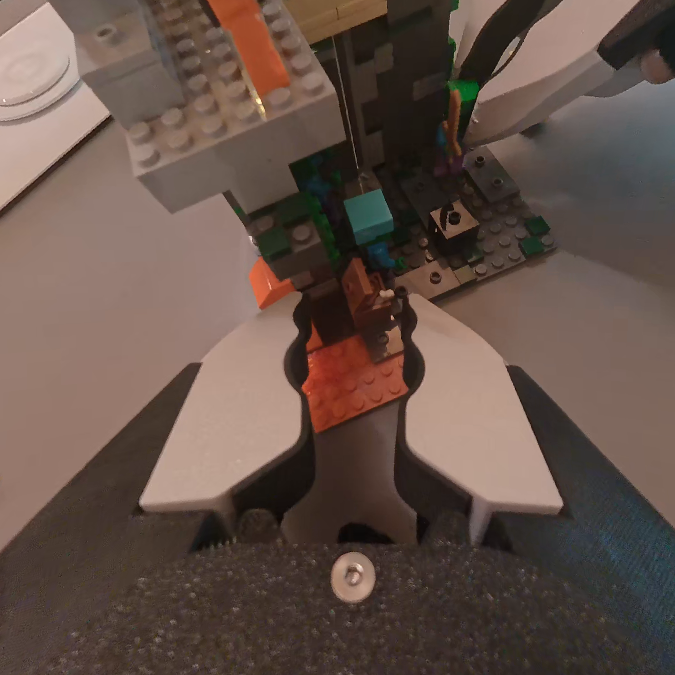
### How far away from the viewer does point (335, 261) sit?
[A] 3.0 in
[B] 8.8 in
[C] 5.2 in
C

### point (402, 273) further than 10 in from cam
[A] Yes
[B] No
B

### Do you think point (318, 388) or point (236, 90) is closer to the camera?
[A] point (318, 388)
[B] point (236, 90)
B

### Estimate how far from the lens point (75, 16) is.
[A] 8.6 in
[B] 5.1 in
[C] 1.7 in
[D] 3.0 in
D

### Work out how far point (109, 60) is from the camera's viewpoint.
[A] 11.7 in
[B] 2.9 in
[C] 5.8 in
B

### the depth at point (82, 363)?
[A] 16.2 in
[B] 7.3 in
[C] 10.8 in
B

